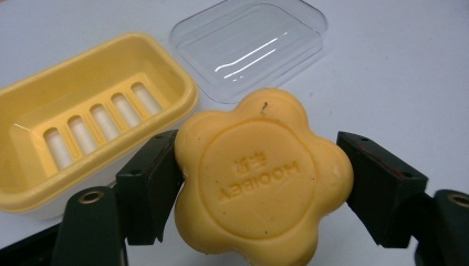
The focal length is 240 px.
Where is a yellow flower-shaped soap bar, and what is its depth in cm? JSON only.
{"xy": [269, 174], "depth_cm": 7.1}
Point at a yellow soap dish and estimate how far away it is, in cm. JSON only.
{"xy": [82, 112], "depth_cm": 18.2}
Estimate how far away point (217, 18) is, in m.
0.25
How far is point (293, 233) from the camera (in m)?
0.07
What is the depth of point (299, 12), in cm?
25.4
